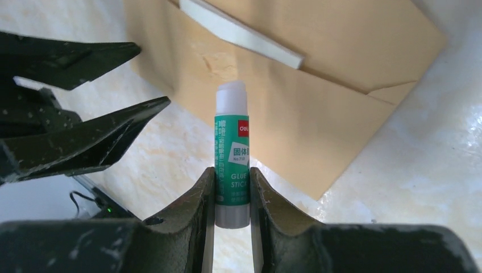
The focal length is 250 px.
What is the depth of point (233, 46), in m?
0.164
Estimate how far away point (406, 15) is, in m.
0.104
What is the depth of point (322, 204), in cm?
18.8
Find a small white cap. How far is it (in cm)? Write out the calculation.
Position in the image: (231, 96)
Endpoints: (231, 81), (231, 114)
Span in pixels = 114 − 81 = 33 px
True span ≈ 1.9 cm
Depth = focal length × true span / span in pixels = 250 × 1.9 / 33 = 14.4 cm
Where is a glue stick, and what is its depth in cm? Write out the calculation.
Position in the image: (231, 119)
Endpoints: (231, 82), (232, 228)
Span in pixels = √((232 − 231)² + (228 − 82)²) = 146 px
True span ≈ 7.9 cm
Depth = focal length × true span / span in pixels = 250 × 7.9 / 146 = 13.5 cm
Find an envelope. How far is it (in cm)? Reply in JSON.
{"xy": [369, 42], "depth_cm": 11.7}
